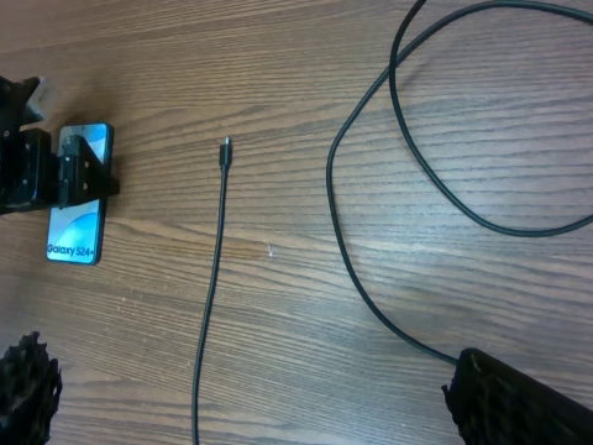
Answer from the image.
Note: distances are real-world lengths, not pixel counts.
The segment joining the spot at pixel (255, 282) and the spot at pixel (231, 309) has a length of three centimetres.
The distance between the lens and the spot at pixel (255, 282) is thirty-six centimetres.
Along the camera's viewing axis, the spot at pixel (533, 141) is thirty-one centimetres out.
From the lens, the spot at pixel (416, 177) is about thirty-three centimetres away.
The spot at pixel (203, 188) sits thirty-nine centimetres from the camera.
